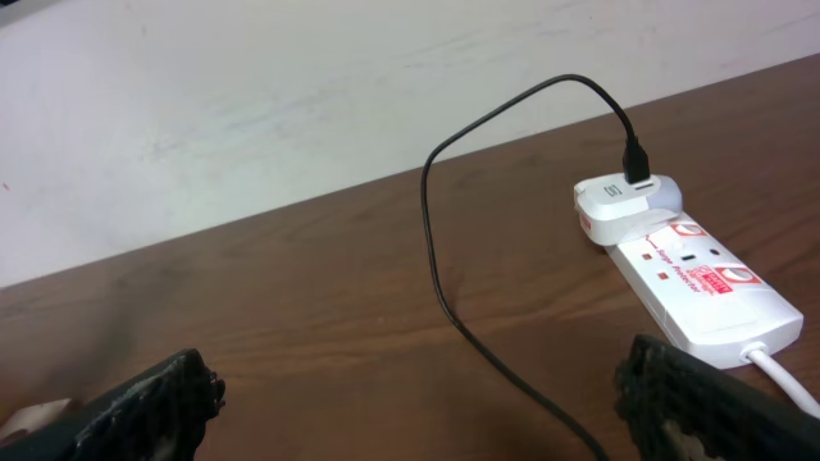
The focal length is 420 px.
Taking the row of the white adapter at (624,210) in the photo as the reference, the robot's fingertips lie below it.
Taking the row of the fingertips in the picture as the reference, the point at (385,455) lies below it.
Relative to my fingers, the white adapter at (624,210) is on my right.
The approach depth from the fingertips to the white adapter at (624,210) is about 8.2 inches.
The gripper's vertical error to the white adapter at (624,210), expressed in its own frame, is 1.7 inches down.
